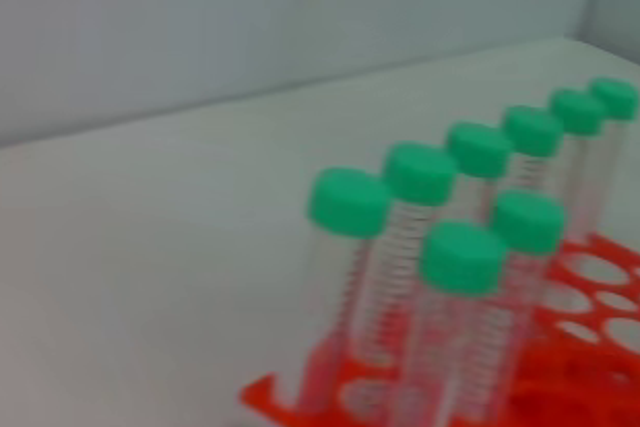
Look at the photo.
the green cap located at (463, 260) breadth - 2.0 centimetres
